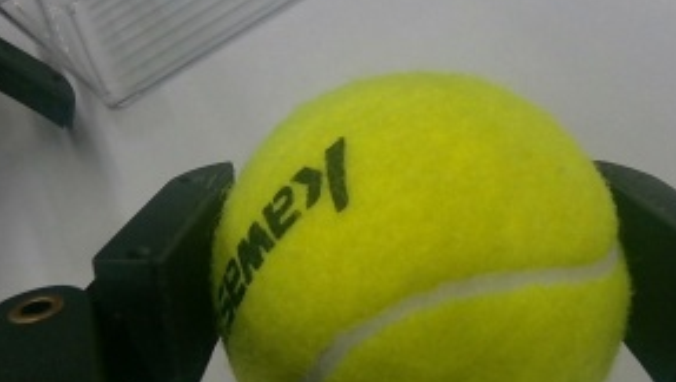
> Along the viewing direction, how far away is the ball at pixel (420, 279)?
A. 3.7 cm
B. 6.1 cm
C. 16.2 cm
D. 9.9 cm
B
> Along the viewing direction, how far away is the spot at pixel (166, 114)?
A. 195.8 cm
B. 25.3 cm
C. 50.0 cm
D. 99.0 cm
B
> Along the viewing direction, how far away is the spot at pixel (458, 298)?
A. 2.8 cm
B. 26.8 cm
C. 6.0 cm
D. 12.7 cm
C
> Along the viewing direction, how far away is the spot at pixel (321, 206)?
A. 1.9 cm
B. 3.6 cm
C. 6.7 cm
C
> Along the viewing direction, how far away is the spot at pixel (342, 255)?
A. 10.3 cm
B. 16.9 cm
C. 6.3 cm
C
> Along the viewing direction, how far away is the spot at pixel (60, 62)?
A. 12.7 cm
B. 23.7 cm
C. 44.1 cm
B
